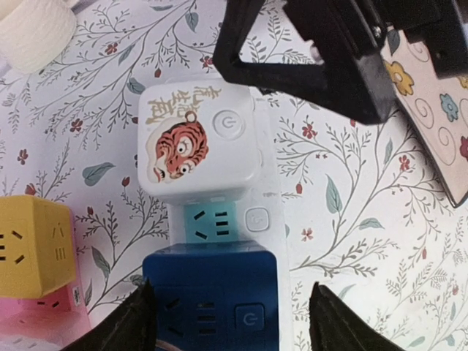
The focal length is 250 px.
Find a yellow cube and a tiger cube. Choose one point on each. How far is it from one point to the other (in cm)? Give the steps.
Yellow cube: at (36, 240), depth ≈ 10.5 cm
Tiger cube: at (199, 153), depth ≈ 10.8 cm
Difference in the image plane ≈ 10.4 cm
Depth difference = 10.8 − 10.5 = 0.3 cm
Straight-line distance = √(difference in the image plane² + depth difference²) = √(10.4² + 0.3²) = 10.4 cm
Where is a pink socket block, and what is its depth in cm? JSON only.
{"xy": [54, 318], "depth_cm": 12.3}
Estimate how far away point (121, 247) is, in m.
0.183
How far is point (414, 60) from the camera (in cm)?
22.2
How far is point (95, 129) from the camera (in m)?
0.202
